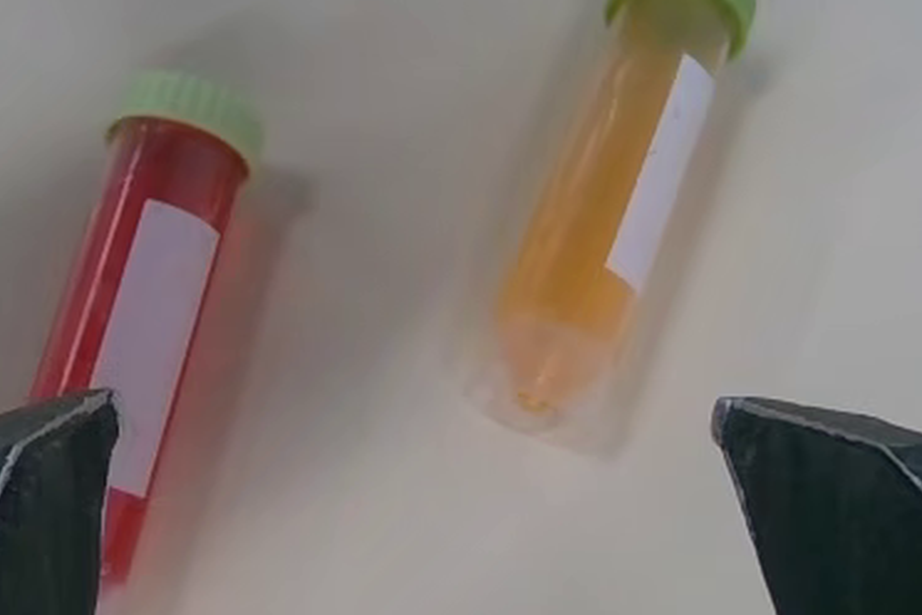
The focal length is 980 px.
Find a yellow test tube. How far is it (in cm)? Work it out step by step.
Pixel: (682, 6)
Edge pixels: (556, 164), (671, 209)
Apparent span = √((671 - 556)² + (209 - 164)²) = 123 px
Real span ≈ 2.9 cm
Distance from the camera = focal length · real span / apparent span = 980 · 2.9 / 123 = 23.1 cm
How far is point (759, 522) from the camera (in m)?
0.094
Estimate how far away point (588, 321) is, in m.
0.220
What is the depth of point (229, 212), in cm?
22.2
